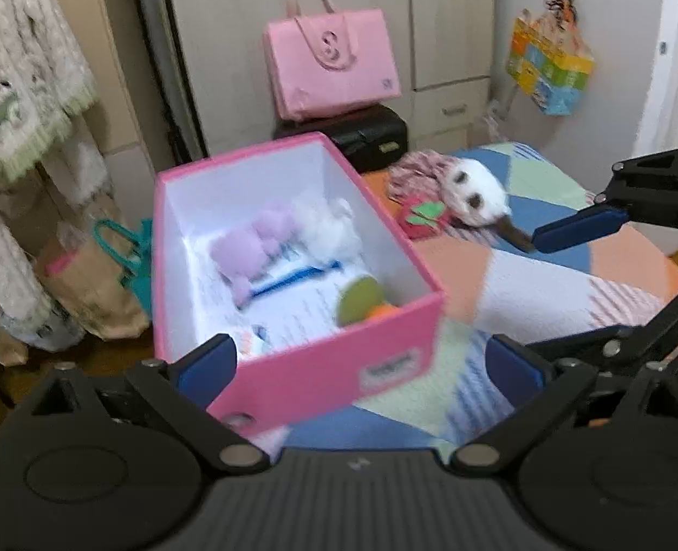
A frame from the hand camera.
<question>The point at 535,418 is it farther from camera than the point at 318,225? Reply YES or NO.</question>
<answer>NO</answer>
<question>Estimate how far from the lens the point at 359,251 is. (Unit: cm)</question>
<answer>About 43.7 cm</answer>
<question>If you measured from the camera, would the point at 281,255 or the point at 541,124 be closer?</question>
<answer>The point at 281,255</answer>
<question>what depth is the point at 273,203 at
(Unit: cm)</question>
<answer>About 50.1 cm</answer>
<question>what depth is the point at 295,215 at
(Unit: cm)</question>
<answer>About 41.8 cm</answer>
